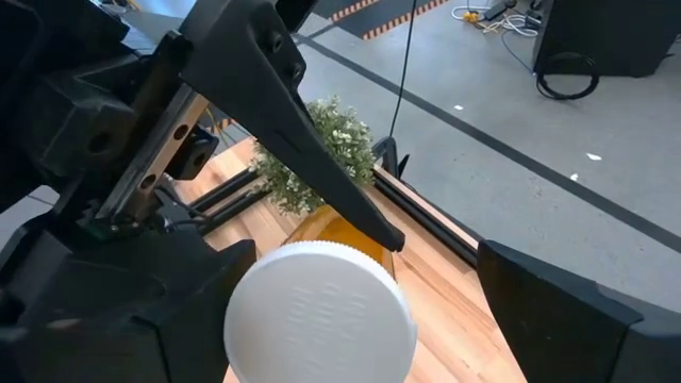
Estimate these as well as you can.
- Move the jaws to point at the white cap: how far each way? Answer in a sentence.
- The alignment correction needed for the white cap in the gripper's frame is 1.4 centimeters left and 0.3 centimeters down.
- Range to the white cap? Answer in a sentence.
- The photo places the white cap at a depth of 8.1 centimeters.
